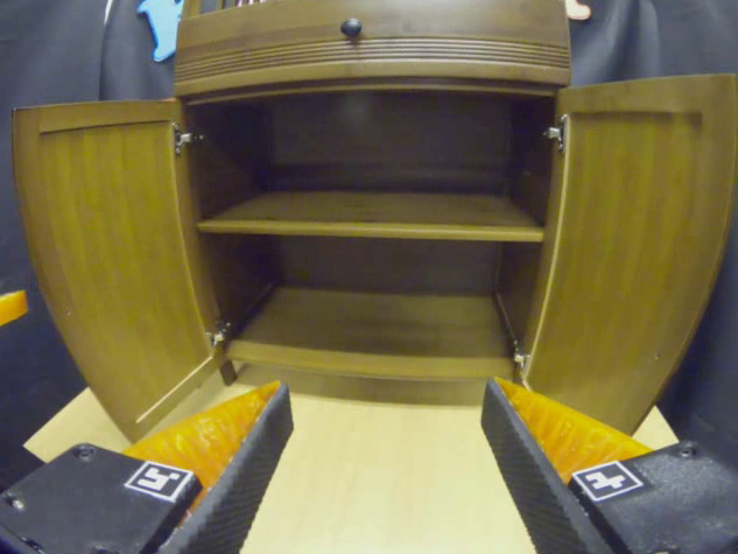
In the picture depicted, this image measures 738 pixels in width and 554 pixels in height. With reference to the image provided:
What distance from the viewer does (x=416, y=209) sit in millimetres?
602

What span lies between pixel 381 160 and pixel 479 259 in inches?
13.91

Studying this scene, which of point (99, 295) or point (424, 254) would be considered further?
point (424, 254)

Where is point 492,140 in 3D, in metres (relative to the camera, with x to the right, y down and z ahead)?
(0.269, -0.333, 0.727)

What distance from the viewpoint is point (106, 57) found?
740 mm

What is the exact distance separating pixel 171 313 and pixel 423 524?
518 millimetres

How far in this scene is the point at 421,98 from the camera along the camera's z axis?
0.71 meters

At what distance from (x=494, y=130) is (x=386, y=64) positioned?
41.4cm

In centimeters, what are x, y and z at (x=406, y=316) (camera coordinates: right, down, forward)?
(8.2, 10.0, 81.5)

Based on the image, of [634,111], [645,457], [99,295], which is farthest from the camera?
[99,295]

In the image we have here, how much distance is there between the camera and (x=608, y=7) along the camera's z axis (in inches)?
26.55

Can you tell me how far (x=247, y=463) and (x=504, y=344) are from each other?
0.68 m

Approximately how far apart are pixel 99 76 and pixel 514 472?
1343 millimetres

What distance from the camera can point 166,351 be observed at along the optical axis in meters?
0.53

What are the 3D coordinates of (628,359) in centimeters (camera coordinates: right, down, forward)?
(25.1, 9.9, 29.2)

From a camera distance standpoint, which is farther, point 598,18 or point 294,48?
point 598,18

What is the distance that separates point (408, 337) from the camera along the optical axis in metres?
0.74

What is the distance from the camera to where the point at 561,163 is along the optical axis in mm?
410

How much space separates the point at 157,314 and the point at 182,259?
110 mm

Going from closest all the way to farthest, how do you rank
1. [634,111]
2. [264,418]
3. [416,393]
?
[264,418] → [634,111] → [416,393]

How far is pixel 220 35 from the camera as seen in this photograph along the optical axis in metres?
0.40

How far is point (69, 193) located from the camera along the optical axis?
31.8 centimetres

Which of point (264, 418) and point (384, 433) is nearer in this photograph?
point (264, 418)
